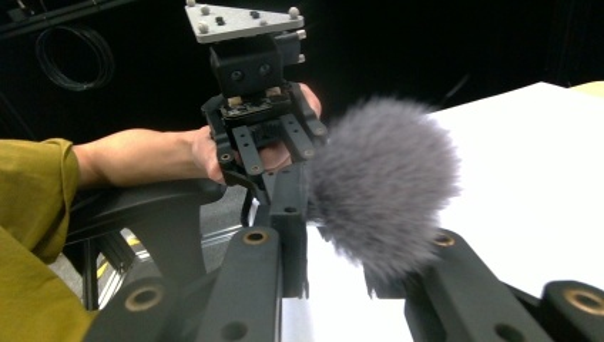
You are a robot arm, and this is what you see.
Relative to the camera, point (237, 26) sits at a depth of 187 mm.
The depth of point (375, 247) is 65 mm.
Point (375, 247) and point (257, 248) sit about 26 mm from each other.
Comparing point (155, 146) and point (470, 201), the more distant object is point (155, 146).
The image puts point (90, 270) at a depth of 1253 mm.
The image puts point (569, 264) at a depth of 241 mm.
